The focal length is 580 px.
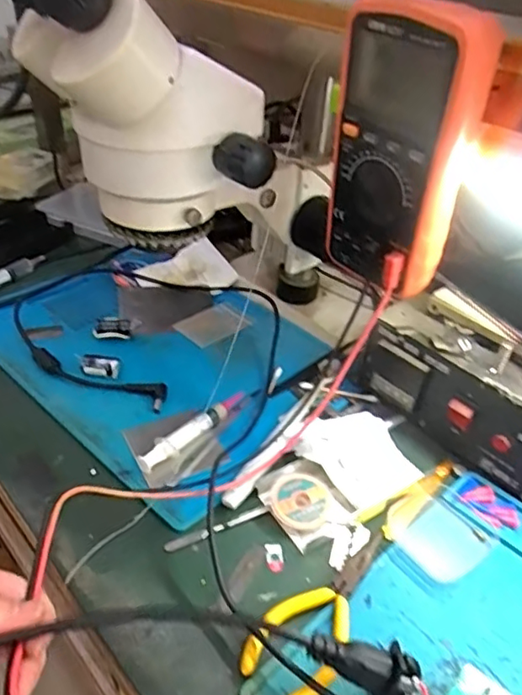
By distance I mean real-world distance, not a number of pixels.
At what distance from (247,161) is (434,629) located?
1.048 feet

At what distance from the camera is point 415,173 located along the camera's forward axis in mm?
362

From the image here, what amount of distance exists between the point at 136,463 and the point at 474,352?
0.895 ft

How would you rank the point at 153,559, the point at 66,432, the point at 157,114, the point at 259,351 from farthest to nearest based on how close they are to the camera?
the point at 259,351 → the point at 66,432 → the point at 153,559 → the point at 157,114

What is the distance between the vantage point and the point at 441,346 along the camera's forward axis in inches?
17.63

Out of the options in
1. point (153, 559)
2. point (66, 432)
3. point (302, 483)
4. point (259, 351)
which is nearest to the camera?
point (153, 559)

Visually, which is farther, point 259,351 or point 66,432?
point 259,351

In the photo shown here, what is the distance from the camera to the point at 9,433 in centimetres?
47.4

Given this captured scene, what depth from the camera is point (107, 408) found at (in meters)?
0.493

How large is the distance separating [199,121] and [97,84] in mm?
73

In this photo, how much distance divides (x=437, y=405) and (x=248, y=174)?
0.234 m

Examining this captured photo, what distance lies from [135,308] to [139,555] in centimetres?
28.1

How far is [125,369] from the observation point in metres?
0.531

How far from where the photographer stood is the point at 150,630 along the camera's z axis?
348 millimetres

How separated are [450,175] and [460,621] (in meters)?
0.278

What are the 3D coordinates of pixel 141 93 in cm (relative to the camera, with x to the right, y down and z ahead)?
(-6.9, -14.6, 33.6)

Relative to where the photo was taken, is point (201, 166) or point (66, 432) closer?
point (201, 166)

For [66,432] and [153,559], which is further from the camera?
[66,432]

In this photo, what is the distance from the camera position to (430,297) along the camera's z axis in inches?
18.91

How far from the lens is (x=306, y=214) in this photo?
520 millimetres

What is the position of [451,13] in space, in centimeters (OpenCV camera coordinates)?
(10.1, -17.7, 31.0)

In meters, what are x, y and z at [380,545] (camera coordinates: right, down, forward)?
(0.083, 0.138, 0.404)

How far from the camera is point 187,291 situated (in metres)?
0.648
